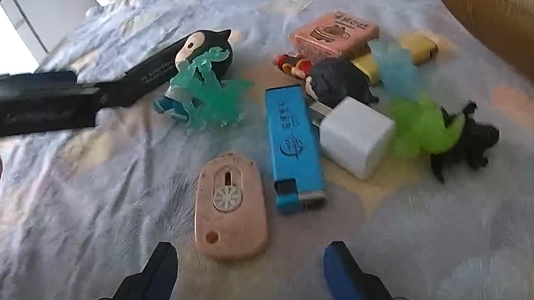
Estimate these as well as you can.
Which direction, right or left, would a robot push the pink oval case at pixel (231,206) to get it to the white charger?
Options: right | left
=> right
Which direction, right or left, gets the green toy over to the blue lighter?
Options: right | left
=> left
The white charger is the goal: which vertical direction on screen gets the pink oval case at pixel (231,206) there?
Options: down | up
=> up
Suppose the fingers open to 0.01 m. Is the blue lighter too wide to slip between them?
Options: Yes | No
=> Yes
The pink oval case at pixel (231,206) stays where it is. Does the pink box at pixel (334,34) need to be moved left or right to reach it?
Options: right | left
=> left
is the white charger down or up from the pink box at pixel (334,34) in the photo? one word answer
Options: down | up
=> down
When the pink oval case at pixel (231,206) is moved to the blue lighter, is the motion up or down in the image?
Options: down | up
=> up
